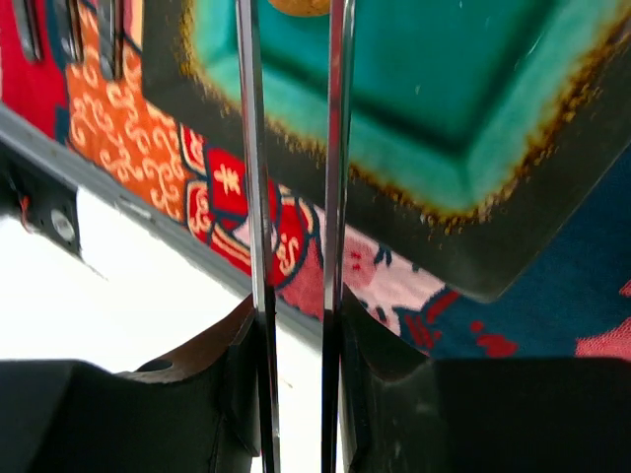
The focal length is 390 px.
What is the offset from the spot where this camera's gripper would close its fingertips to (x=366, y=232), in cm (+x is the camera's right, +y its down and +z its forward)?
(2.7, -2.2, 2.6)

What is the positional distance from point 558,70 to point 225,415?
0.452 feet

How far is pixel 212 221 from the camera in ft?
0.806

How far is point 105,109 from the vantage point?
0.258m

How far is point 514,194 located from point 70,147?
0.987 feet

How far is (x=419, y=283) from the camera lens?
19.5cm

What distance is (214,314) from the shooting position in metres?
0.309

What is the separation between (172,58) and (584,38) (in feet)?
0.572

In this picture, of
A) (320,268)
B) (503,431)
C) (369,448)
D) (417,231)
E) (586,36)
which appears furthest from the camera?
(320,268)

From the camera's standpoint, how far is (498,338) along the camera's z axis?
187 mm

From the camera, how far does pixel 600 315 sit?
159 millimetres

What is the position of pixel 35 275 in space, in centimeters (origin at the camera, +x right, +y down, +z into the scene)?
(-34.5, 4.4, 47.1)

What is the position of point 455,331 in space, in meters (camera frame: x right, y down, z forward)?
(0.070, 0.047, 0.196)

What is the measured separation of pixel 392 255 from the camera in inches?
7.71

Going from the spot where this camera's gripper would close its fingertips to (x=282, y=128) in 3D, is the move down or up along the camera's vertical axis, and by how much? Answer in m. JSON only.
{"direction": "up", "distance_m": 0.071}

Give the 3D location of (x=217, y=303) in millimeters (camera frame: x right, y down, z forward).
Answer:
(-77, 49, 301)

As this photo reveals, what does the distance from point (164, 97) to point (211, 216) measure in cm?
7.4

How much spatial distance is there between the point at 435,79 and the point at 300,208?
95 mm

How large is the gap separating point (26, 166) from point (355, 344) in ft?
1.276

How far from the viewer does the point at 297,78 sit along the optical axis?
0.566 feet

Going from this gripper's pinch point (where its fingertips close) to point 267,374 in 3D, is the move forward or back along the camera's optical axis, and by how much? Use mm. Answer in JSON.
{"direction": "back", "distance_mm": 34}

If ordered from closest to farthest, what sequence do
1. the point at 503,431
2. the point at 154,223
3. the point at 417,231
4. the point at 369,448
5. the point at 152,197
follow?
the point at 503,431 < the point at 369,448 < the point at 417,231 < the point at 152,197 < the point at 154,223

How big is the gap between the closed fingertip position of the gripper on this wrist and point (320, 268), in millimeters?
69

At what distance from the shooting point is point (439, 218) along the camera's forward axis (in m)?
0.161

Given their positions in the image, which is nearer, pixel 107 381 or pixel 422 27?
pixel 107 381

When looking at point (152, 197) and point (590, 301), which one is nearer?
point (590, 301)

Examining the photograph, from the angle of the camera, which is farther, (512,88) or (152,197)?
(152,197)
